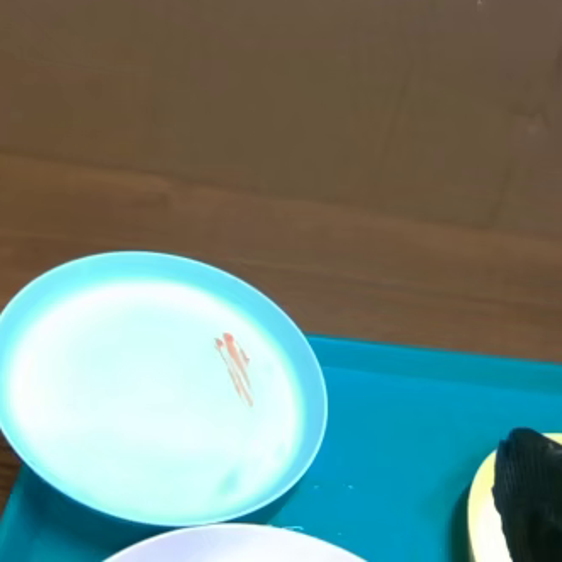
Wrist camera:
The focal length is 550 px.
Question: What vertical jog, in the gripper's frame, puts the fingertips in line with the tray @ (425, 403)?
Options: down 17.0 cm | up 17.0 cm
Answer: down 17.0 cm

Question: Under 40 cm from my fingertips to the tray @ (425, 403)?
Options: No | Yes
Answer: Yes

